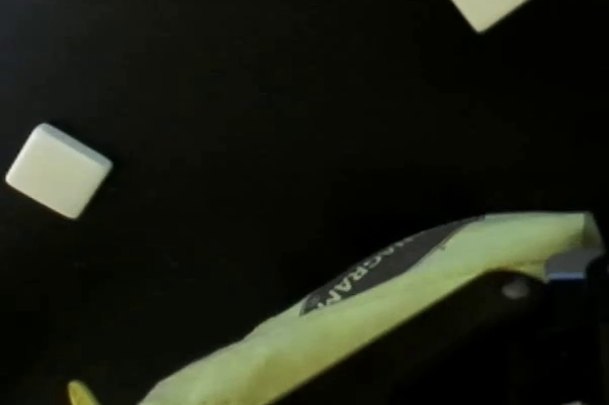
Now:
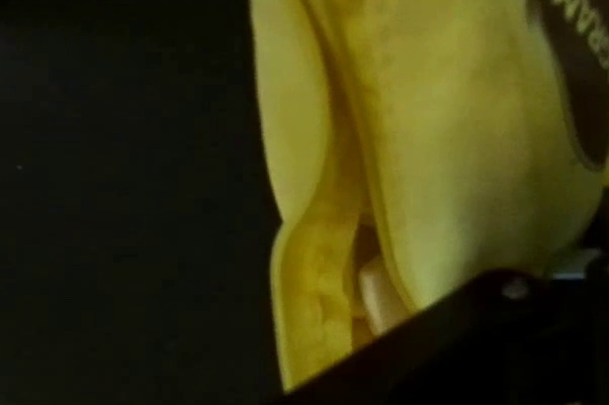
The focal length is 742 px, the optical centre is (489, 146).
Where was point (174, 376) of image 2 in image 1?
out of view
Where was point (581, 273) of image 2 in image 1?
on the gripper
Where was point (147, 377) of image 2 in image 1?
out of view
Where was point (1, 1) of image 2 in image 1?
out of view
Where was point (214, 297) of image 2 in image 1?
out of view
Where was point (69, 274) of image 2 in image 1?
out of view
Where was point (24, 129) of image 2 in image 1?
out of view
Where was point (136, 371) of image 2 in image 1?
out of view
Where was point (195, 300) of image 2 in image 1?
out of view
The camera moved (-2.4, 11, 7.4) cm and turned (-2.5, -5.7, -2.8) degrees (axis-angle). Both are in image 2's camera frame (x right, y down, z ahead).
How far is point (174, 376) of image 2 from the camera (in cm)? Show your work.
In image 1: out of view, so can't triangulate
Depth by eye ≈ 23.1 cm
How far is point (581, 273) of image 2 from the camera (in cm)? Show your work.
In image 1: it moves with the camera, so can't triangulate
Depth by eye ≈ 13.3 cm
